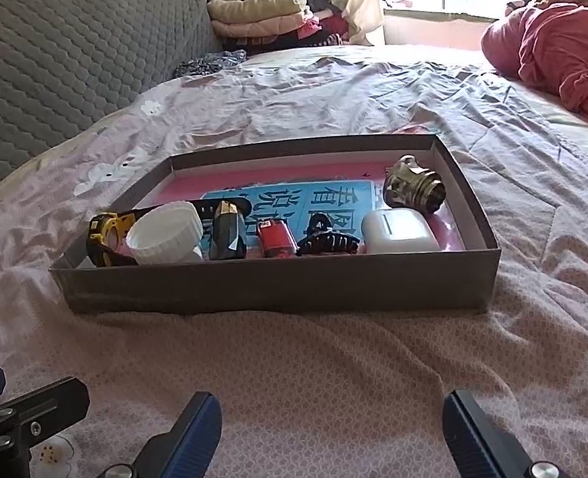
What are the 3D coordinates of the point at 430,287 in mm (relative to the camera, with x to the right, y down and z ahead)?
(74, 26, 195)

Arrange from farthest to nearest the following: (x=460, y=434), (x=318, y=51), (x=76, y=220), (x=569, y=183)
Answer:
(x=318, y=51), (x=76, y=220), (x=569, y=183), (x=460, y=434)

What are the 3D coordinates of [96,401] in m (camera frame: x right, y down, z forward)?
(-0.115, 0.086, 0.180)

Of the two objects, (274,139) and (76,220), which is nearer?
(76,220)

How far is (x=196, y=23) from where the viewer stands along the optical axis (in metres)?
1.54

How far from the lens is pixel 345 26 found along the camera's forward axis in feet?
7.43

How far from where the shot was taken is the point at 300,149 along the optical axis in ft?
1.32

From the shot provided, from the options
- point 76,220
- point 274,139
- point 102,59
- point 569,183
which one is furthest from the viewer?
point 102,59

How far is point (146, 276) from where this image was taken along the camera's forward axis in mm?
222

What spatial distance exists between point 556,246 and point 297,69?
0.90m

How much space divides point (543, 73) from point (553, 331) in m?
0.86

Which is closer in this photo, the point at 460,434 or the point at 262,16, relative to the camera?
the point at 460,434

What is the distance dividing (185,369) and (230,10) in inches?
79.97

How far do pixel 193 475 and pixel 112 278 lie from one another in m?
0.18

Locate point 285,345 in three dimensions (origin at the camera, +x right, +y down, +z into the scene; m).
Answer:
(-0.005, 0.057, 0.199)

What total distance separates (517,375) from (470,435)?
0.340 ft

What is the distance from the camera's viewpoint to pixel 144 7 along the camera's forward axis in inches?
47.92

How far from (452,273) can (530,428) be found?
9.1 cm

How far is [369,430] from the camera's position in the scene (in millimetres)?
150

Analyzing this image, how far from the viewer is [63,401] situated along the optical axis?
0.403 ft

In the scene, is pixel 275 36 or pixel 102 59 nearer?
pixel 102 59

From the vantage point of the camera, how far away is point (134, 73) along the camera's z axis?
1.17 metres

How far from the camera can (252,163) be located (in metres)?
0.41
